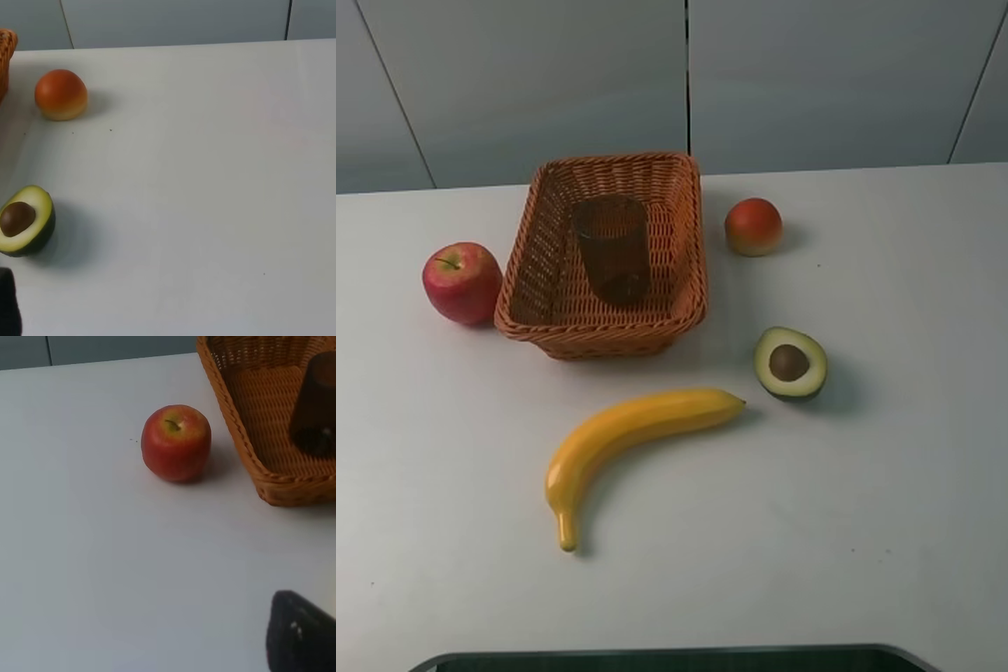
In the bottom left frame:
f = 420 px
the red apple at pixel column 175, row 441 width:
3.0 in
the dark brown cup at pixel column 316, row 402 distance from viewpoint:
18.1 in
